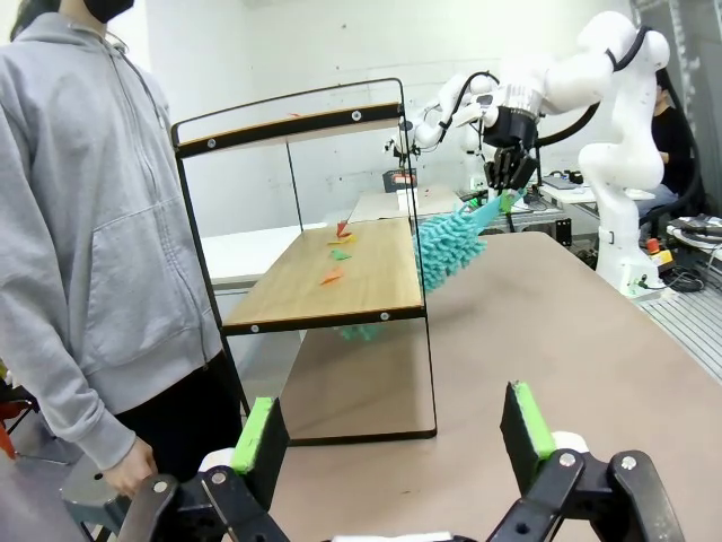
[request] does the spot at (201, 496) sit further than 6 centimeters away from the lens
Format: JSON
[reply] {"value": true}
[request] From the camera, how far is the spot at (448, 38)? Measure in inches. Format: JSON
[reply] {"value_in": 126.0}
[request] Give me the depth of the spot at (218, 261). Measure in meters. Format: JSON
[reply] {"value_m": 1.278}
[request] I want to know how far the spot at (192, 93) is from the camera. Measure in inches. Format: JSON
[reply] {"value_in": 85.6}
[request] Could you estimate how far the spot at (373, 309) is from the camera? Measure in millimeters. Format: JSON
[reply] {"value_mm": 373}
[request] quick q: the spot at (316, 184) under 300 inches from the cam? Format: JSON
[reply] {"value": true}
